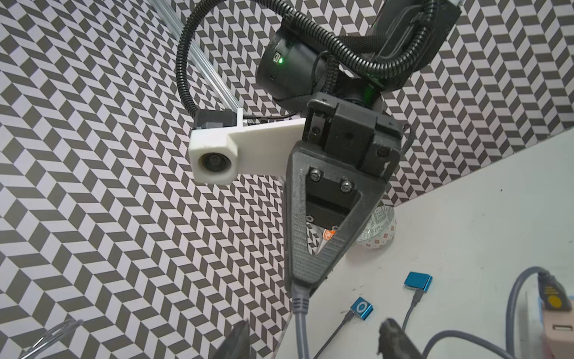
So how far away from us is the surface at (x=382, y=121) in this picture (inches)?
6.1 inches

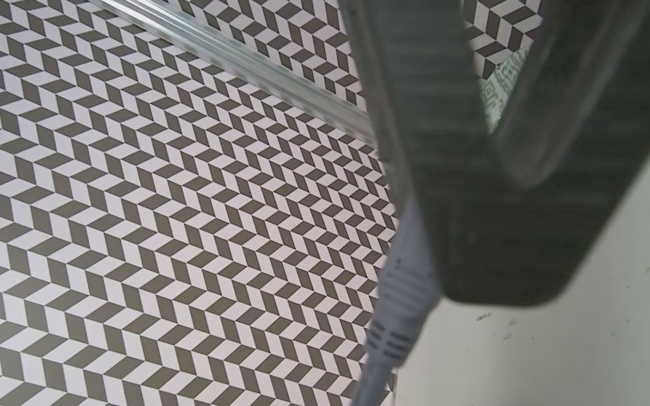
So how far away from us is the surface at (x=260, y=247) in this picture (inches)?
20.2 inches

